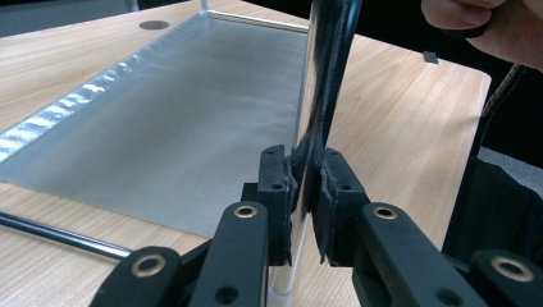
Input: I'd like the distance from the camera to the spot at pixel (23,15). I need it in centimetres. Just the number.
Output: 127.8
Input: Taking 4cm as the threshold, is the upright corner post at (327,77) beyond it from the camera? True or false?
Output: true
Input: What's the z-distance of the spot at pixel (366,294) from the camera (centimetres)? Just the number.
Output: 6.6
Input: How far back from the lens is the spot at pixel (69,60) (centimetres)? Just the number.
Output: 36.7
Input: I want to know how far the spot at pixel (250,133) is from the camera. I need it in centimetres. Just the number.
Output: 28.2
